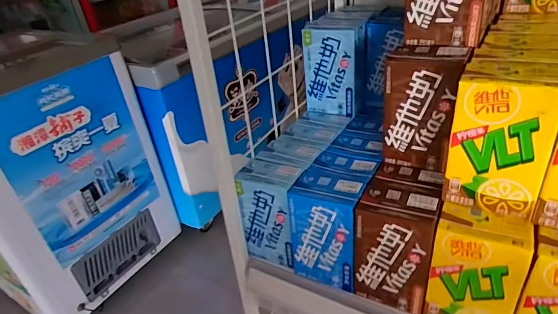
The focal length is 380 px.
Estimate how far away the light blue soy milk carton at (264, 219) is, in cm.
40.2
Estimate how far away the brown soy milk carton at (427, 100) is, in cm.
34.7
